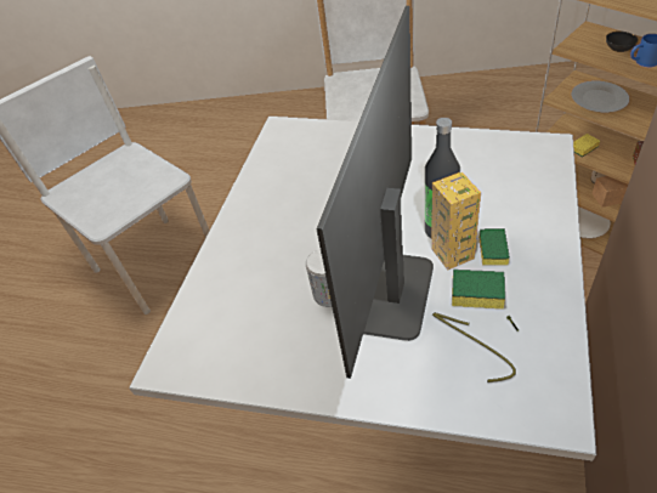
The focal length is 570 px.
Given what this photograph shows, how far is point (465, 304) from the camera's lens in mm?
1142

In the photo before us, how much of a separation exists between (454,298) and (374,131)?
0.430m

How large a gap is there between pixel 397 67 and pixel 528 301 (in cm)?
54.3

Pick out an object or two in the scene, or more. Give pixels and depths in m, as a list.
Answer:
- box [454,220]: 1.113 m
- monitor [375,217]: 0.956 m
- sponge [479,289]: 1.127 m

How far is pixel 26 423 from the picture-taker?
7.111 ft

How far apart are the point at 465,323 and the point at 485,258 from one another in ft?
0.544

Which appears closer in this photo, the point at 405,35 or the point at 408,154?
the point at 405,35

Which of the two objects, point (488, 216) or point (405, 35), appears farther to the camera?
point (488, 216)

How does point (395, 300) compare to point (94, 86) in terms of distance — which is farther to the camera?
point (94, 86)

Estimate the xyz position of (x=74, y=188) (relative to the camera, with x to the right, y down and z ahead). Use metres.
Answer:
(-0.980, -0.224, 2.317)

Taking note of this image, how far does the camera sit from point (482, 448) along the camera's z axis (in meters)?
1.855

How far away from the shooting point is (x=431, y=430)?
985 millimetres

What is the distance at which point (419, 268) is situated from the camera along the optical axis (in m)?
1.223

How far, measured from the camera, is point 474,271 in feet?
3.806

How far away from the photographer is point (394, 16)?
2480 mm

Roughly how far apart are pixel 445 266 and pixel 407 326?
18.1 cm

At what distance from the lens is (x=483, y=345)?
1078 mm

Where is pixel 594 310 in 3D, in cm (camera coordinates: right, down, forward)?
(90.4, 21.7, 183.8)
